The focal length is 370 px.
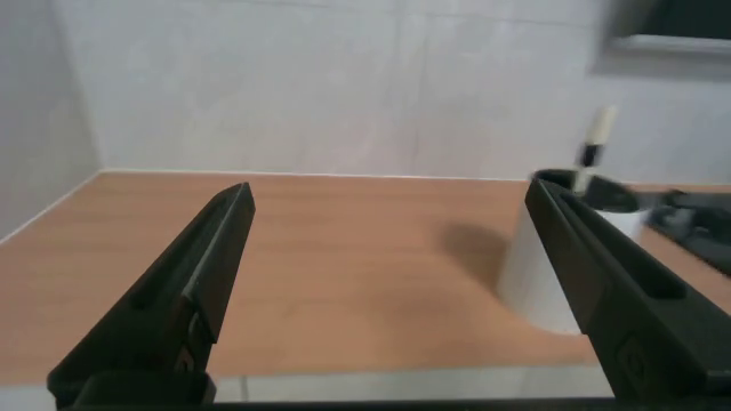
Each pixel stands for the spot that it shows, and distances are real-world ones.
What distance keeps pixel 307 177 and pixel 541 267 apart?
60.6cm

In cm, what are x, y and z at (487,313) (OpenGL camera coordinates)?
(18.4, -15.3, -54.8)

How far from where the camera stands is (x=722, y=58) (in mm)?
951

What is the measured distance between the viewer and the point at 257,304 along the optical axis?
0.527m

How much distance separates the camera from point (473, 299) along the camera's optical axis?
572 millimetres

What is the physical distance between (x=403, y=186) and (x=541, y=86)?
0.427 metres

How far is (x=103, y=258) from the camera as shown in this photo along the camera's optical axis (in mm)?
590

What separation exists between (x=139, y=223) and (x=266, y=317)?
0.364 m

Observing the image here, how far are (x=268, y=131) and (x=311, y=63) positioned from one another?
191 mm

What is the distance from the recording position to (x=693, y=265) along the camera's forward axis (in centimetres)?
72.0

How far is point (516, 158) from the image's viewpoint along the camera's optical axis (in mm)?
1011

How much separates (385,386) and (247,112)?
0.676m

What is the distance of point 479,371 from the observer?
0.468m

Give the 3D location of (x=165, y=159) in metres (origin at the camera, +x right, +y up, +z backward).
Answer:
(-0.482, 0.125, -0.901)

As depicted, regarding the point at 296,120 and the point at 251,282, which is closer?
the point at 251,282

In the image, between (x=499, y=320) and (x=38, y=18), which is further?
(x=38, y=18)

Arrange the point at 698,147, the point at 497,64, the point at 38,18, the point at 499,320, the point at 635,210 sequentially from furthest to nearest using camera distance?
the point at 698,147 → the point at 497,64 → the point at 38,18 → the point at 499,320 → the point at 635,210

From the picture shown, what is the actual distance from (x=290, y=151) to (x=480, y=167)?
0.509 m

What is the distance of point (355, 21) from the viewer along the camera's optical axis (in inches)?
31.61

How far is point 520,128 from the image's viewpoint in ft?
3.184

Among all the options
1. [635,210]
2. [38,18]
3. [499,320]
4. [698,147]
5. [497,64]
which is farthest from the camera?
[698,147]

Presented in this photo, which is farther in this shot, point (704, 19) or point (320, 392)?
point (704, 19)

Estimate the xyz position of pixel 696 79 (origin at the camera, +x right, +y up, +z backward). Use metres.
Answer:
(0.887, 0.349, -0.973)
